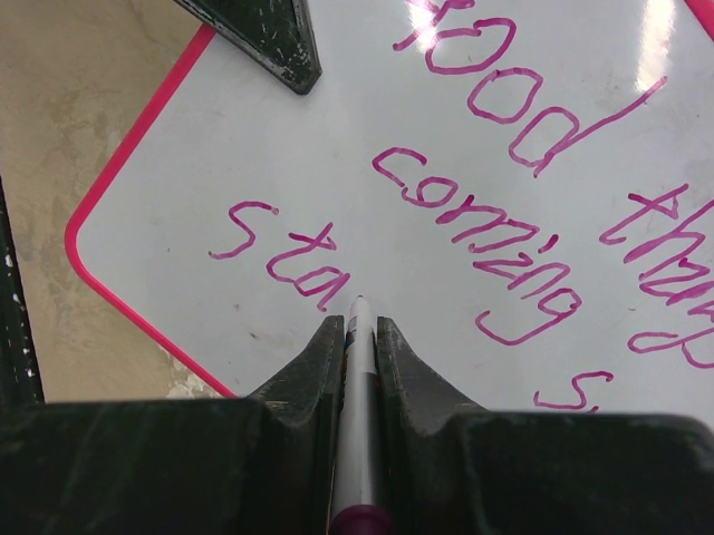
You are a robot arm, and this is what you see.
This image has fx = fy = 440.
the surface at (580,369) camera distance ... 20.2 centimetres
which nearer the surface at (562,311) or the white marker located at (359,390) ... The white marker located at (359,390)
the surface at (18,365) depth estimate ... 26.7 centimetres
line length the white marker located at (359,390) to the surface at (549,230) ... 11.8 centimetres
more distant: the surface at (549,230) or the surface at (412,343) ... The surface at (412,343)
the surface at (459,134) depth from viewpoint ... 17.0 centimetres
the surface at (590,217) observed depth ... 17.6 centimetres
